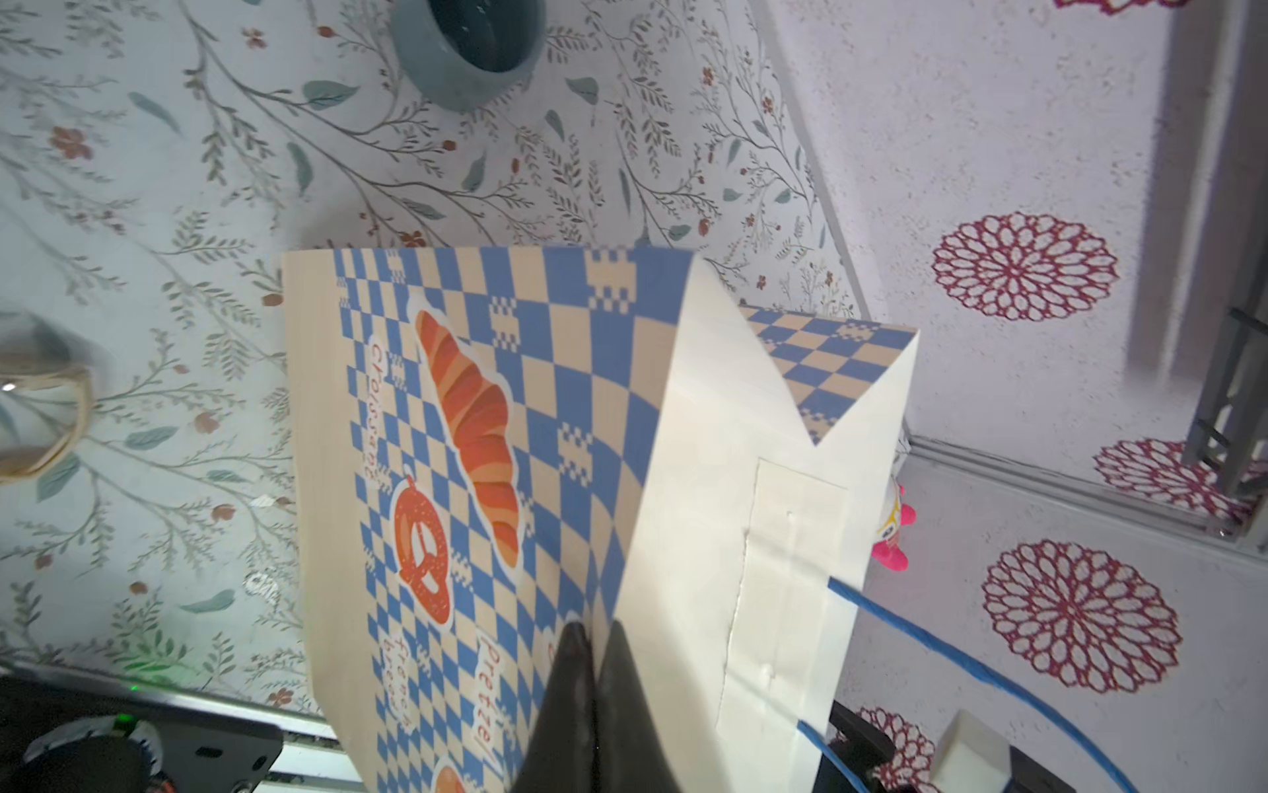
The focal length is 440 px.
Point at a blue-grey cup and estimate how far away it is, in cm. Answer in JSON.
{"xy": [459, 70], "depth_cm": 24.9}
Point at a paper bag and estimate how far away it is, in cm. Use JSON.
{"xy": [588, 444], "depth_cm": 8.6}
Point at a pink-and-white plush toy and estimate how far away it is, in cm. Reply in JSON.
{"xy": [900, 516], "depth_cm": 71.7}
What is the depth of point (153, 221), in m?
0.243
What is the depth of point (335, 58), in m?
0.272
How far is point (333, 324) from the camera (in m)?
0.204
